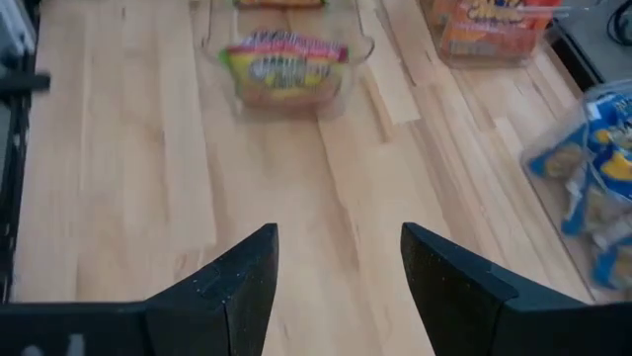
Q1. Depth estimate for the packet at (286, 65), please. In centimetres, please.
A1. 33.1 centimetres

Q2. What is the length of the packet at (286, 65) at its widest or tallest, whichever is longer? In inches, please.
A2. 4.7 inches

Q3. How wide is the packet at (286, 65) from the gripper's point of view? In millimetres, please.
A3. 85 millimetres

